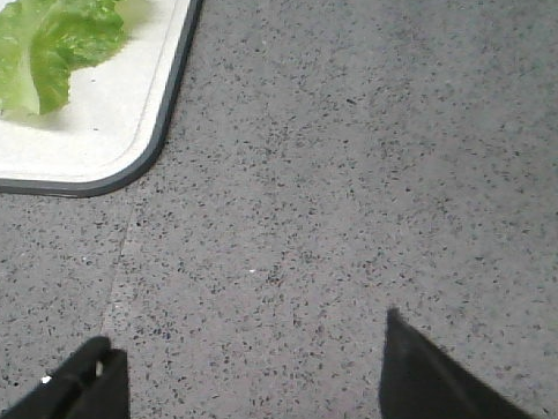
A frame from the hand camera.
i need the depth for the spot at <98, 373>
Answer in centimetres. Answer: Approximately 9.5 cm.
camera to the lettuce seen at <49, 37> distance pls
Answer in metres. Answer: The lettuce seen at <49, 37> sits about 0.380 m away.
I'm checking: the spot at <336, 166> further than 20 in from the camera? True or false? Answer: False.
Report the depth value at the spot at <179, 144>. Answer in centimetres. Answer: Somewhere near 34.9 cm.
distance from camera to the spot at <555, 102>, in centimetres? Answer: Somewhere near 35.7 cm.
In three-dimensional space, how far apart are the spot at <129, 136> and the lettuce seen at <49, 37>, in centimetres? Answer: They're about 10.3 cm apart.
